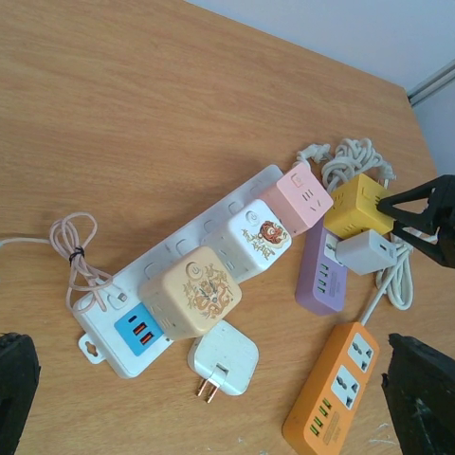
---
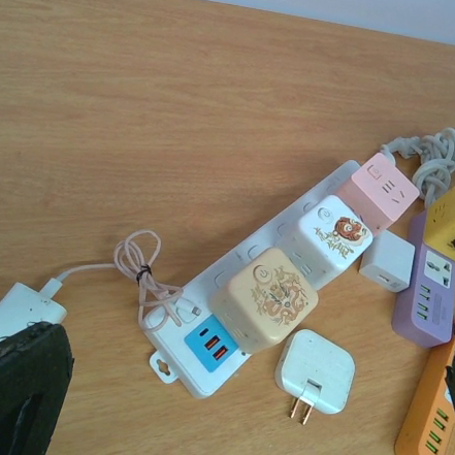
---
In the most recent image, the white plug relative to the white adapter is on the left.
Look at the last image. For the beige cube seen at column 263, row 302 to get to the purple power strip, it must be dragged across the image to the right.
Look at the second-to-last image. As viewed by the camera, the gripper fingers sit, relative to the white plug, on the left.
